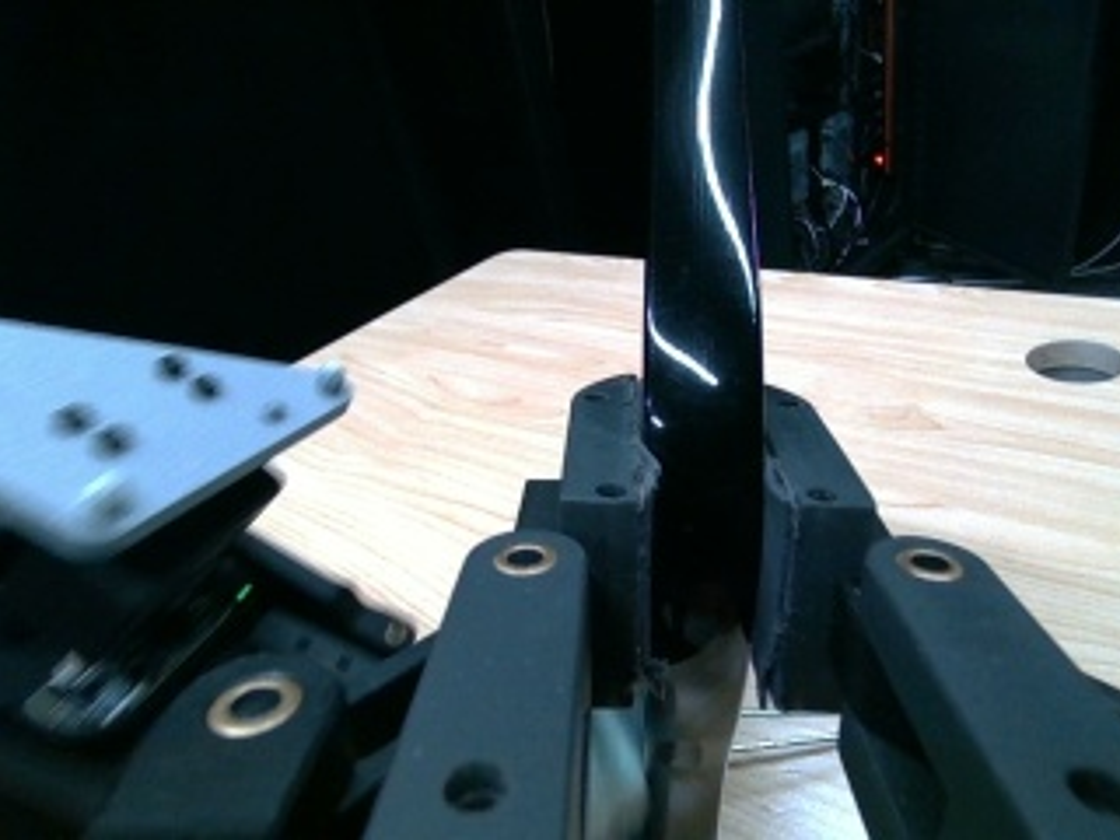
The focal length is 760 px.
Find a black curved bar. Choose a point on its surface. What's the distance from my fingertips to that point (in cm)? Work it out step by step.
Where the fingertips would meet: pixel (681, 463), depth: about 11.2 cm
Black curved bar: pixel (701, 306), depth: about 8.9 cm
Forward = object depth - fingertip depth = 8.9 - 11.2 = -2.3 cm
Right of the fingertips: about 0.1 cm
Down from the fingertips: about -2.0 cm
Distance = sqrt(forward^2 + right^2 + down^2) = sqrt((-2.3)^2 + 0.1^2 + (-2.0)^2) = 3.0 cm
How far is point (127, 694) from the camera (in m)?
0.139
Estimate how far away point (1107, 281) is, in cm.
175.7
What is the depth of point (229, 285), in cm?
112.8
